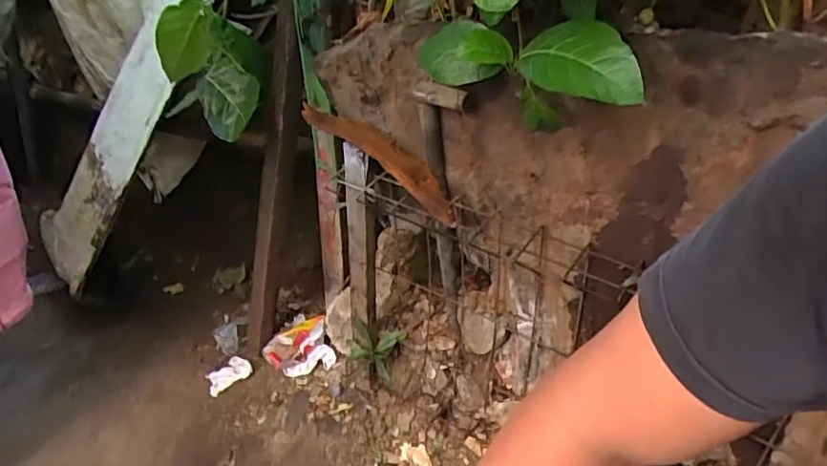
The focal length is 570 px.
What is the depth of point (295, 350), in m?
1.552
